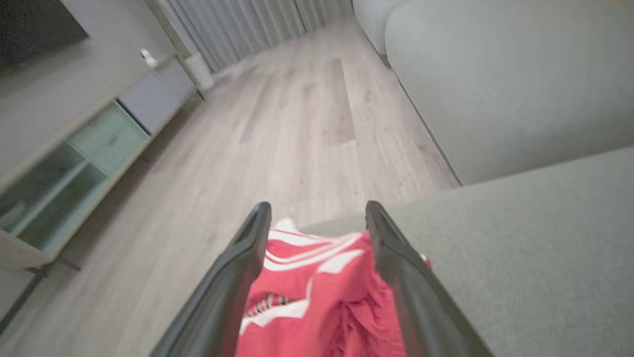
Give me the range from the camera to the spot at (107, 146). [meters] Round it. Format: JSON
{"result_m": 1.48}
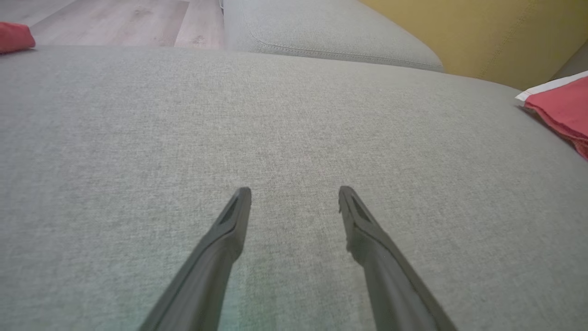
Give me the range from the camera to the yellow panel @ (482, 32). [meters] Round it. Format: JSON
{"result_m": 0.55}
